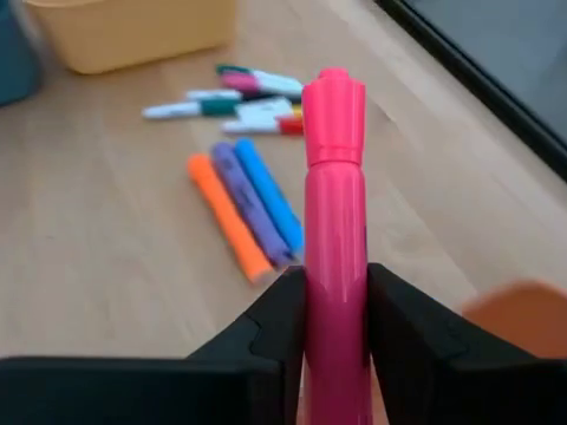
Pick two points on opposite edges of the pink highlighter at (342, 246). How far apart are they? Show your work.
Actual size ≈ 1.6 cm
Opposite edges: (305, 247), (365, 246)
Size in pixels = √((365 - 305)² + (247 - 246)²) = 60 px
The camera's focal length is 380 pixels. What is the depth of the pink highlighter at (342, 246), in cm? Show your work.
Depth = focal length × actual size / size in pixels = 380 × 1.6 / 60 = 10.1 cm
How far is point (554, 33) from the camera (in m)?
2.10
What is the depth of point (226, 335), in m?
0.07
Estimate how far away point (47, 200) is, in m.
0.30
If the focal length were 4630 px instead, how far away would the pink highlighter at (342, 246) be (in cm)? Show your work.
Depth = focal length × actual size / size in pixels = 4630 × 1.6 / 60 = 123.5 cm
